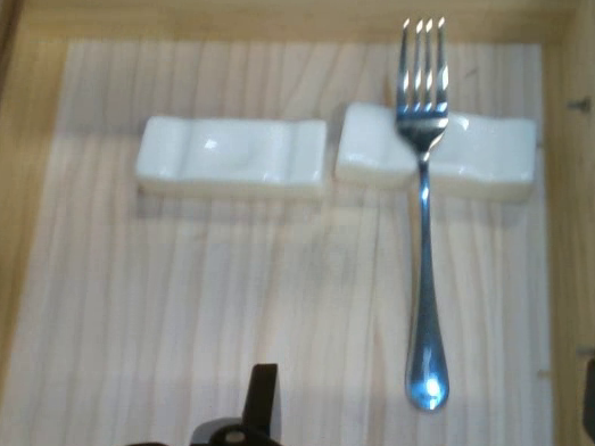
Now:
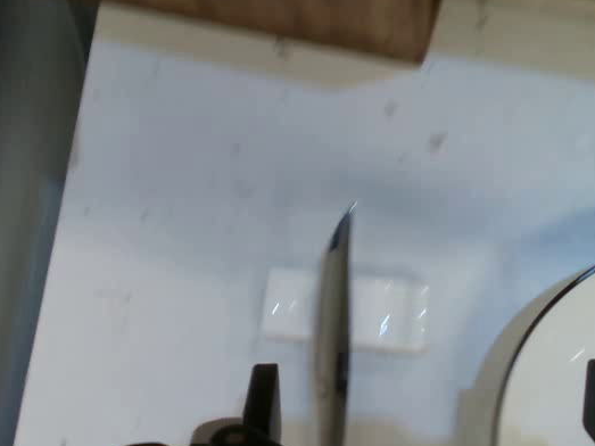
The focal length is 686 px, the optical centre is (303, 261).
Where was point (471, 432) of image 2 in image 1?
out of view
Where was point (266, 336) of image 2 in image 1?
out of view
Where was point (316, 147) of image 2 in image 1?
out of view
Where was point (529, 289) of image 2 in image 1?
out of view
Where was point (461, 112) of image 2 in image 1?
out of view
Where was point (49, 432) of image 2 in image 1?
out of view
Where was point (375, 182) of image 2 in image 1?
out of view
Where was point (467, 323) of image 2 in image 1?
out of view
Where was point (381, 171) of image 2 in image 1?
out of view
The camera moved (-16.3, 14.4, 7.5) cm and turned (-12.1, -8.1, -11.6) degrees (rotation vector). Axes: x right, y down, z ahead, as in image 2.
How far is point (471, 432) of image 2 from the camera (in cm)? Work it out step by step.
Same point in image 1: out of view, so can't triangulate
Depth by eye ≈ 30.2 cm
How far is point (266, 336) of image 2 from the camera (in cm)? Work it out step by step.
Same point in image 1: out of view, so can't triangulate
Depth by eye ≈ 32.4 cm
